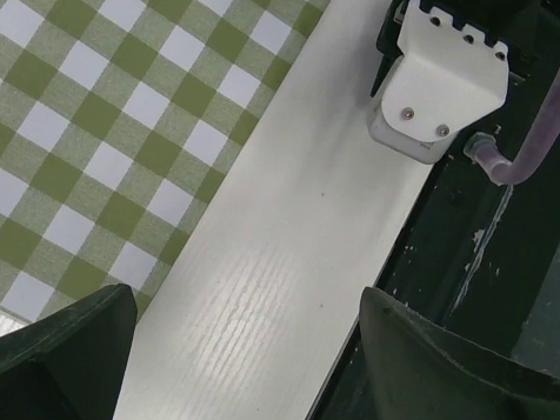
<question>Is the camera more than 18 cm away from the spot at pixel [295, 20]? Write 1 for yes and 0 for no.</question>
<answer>1</answer>
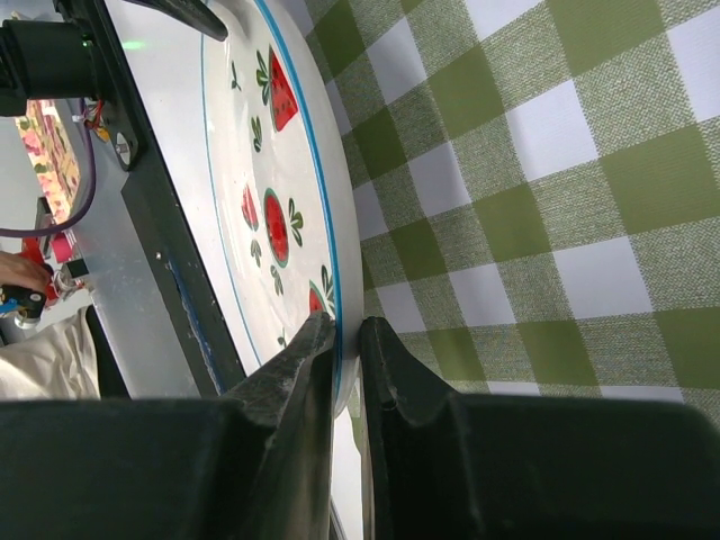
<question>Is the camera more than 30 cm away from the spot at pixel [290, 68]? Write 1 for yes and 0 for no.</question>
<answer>0</answer>
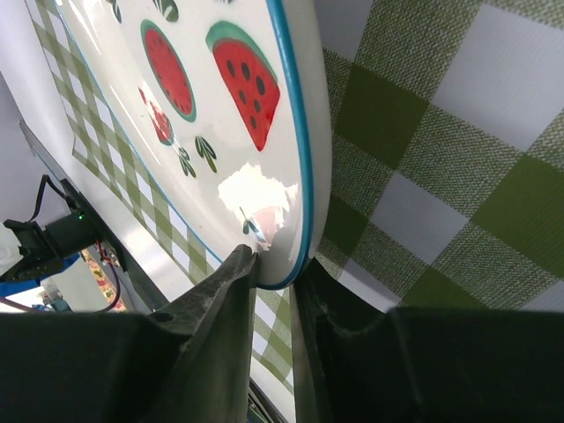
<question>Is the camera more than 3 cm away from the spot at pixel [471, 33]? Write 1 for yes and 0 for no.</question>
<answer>1</answer>
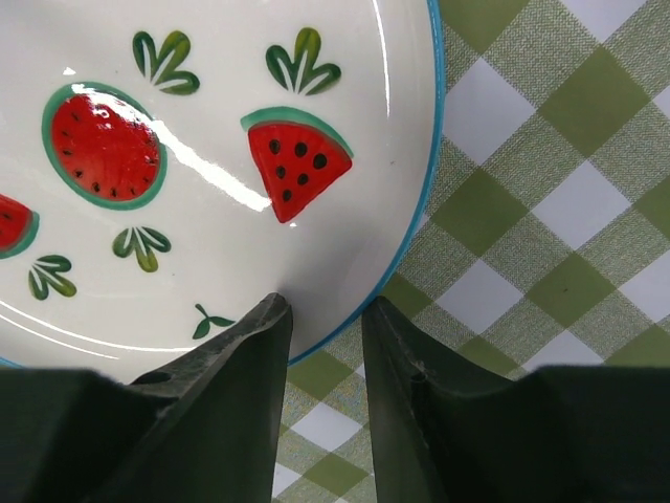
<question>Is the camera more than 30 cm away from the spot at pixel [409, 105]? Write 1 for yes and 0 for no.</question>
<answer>0</answer>
